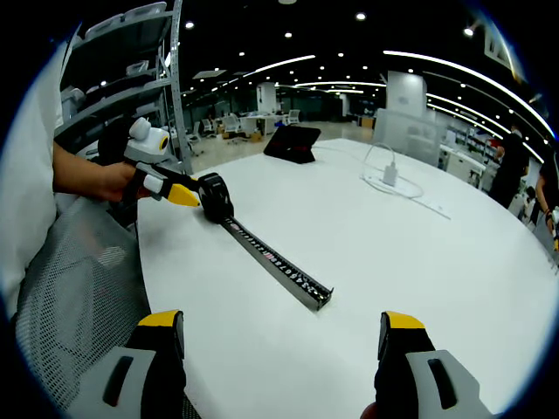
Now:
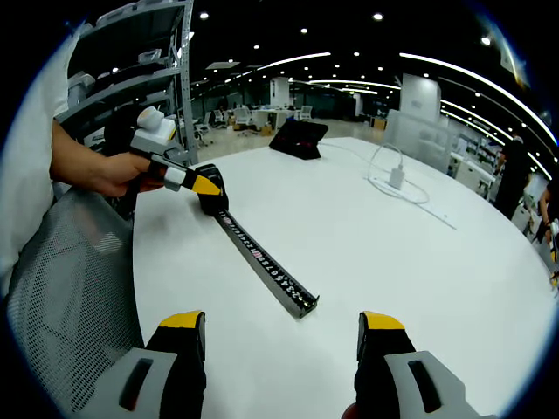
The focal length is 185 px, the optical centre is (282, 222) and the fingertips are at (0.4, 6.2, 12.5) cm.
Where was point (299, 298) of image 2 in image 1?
[314, 292]
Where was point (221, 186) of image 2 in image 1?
[226, 194]
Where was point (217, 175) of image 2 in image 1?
[221, 184]
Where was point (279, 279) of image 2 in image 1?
[294, 277]
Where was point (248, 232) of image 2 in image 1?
[257, 236]
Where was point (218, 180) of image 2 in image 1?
[223, 188]
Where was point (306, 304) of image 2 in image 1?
[321, 297]
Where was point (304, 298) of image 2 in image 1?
[319, 291]
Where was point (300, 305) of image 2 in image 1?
[316, 298]
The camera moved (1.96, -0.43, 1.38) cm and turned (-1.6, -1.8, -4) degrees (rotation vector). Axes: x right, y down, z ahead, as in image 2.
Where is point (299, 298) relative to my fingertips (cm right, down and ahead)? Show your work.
Same point in image 1: (314, 292)
Lens distortion: too large to triangulate
Depth ≈ 18.3 cm
Right of the camera ≈ 1.7 cm
Down from the camera ≈ 8.0 cm
From the fingertips = (right, down, depth) - fingertips = (1.7, 8.0, 18.3) - (0.4, 6.2, 12.5) = (1.3, 1.8, 5.8) cm
Is that point where the fingertips would close? no
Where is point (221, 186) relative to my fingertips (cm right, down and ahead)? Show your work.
Same point in image 1: (226, 194)
Lens distortion: too large to triangulate
Depth ≈ 31.6 cm
Right of the camera ≈ -11.0 cm
Down from the camera ≈ -6.5 cm
From the fingertips = (right, down, depth) - fingertips = (-11.0, -6.5, 31.6) - (0.4, 6.2, 12.5) = (-11.4, -12.7, 19.1) cm
Is that point where the fingertips would close? no
